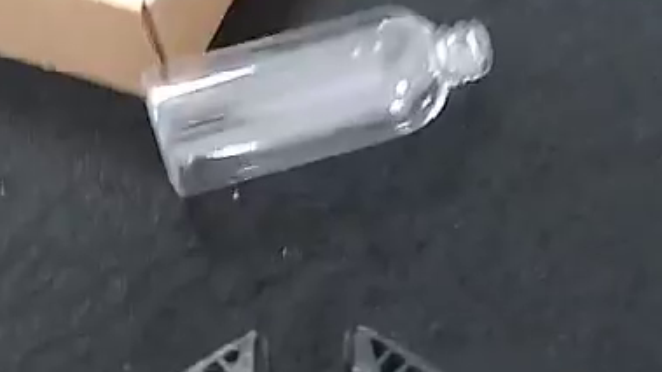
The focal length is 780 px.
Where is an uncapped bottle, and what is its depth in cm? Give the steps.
Position in the image: (301, 96)
Edge pixels: (155, 136), (491, 45)
Apparent span = √((491 − 155)² + (136 − 45)²) = 348 px
Real span ≈ 11.6 cm
Distance = focal length × real span ÷ apparent span = 780 × 11.6 ÷ 348 = 26.0 cm
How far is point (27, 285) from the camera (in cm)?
24.7
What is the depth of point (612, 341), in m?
0.239
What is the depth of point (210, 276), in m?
0.249
